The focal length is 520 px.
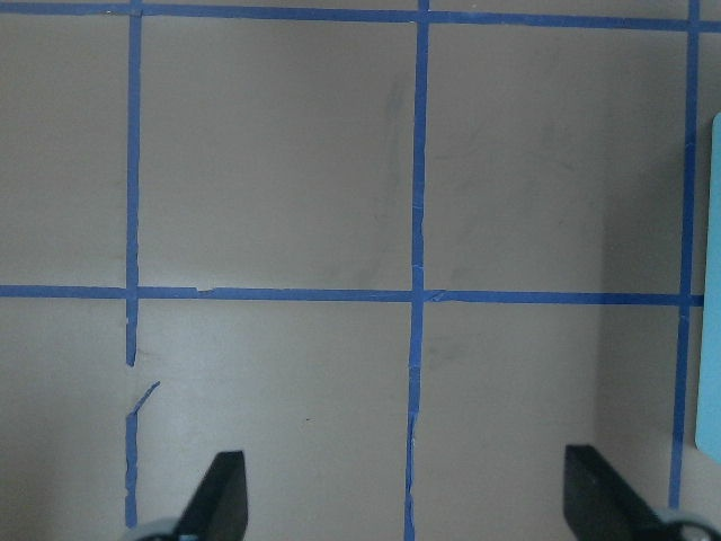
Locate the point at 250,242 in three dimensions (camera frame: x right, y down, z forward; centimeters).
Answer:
(-10.1, -2.1, 45.1)

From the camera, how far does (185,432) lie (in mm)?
457

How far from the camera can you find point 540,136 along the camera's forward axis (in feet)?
1.49

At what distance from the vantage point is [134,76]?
17.39 inches

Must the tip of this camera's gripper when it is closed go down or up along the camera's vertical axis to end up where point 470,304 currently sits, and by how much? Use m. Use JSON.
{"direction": "up", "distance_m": 0.027}

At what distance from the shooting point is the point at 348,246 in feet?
1.49

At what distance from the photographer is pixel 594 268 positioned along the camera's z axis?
459 millimetres

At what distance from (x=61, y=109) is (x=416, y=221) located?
1.042 ft

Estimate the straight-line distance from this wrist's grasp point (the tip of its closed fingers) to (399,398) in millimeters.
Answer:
307

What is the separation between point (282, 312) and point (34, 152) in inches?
9.89

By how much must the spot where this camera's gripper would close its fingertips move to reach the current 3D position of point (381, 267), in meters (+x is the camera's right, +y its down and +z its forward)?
(0.001, -0.059, 0.295)

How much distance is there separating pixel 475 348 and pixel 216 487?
0.36 meters

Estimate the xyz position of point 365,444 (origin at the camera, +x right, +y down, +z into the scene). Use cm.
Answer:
(-0.2, 15.8, 46.2)

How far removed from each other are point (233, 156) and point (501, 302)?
26.6 cm

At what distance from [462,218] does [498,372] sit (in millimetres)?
140

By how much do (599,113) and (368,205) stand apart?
21.7cm

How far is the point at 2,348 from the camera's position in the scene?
17.71 inches

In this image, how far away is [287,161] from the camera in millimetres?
449

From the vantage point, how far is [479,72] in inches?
17.69

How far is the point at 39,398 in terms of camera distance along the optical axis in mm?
453

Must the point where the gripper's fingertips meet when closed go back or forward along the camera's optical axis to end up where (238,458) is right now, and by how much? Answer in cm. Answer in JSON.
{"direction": "back", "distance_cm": 1.9}

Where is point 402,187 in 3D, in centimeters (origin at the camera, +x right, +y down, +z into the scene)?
(3.1, -6.9, 45.2)
